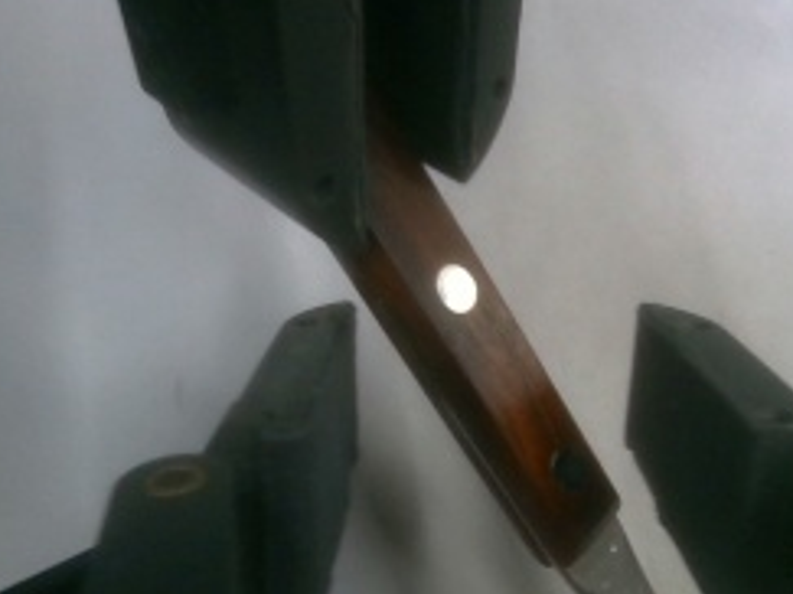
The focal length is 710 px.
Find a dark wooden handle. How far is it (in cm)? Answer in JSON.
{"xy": [438, 305], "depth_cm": 8.2}
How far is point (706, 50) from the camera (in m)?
0.180
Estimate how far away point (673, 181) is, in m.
0.158
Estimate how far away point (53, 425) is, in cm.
10.1
